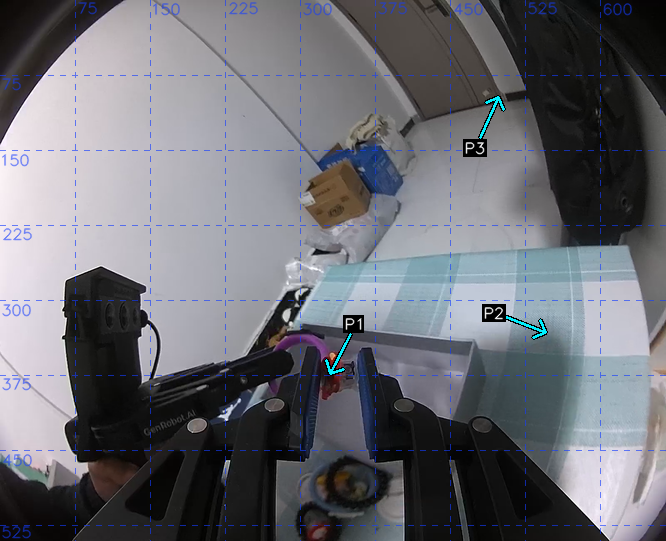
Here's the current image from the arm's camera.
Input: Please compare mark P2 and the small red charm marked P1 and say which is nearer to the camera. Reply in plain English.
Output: The closer one is the small red charm marked P1.
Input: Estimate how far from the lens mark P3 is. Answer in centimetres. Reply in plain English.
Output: It's roughly 137.9 cm from the lens.
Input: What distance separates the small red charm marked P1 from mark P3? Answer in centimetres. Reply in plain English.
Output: Around 246.6 cm, point to point.
